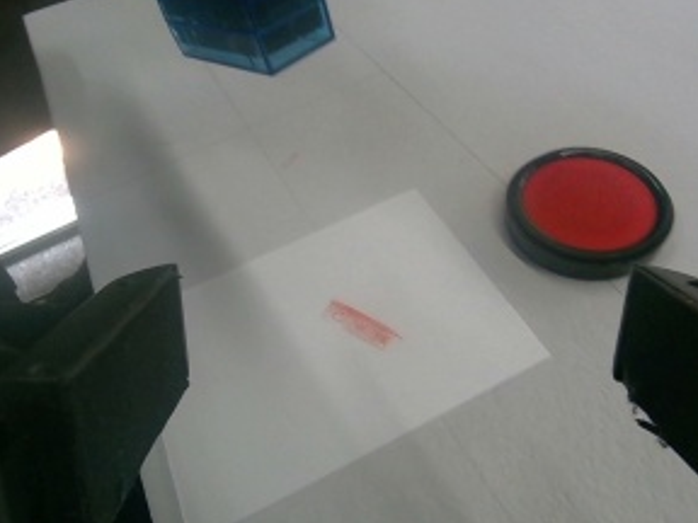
(1) How much farther off is the surface at <132, 105> than the sheet near <350, 359> (millimetres)?
Solution: 126 mm
(2) How much farther off is the surface at <49, 250> than the surface at <384, 299> (millimetres)?
Solution: 951 mm
(3) How much farther off is the surface at <282, 168> than the surface at <464, 313> (millimetres)?
Solution: 67 mm
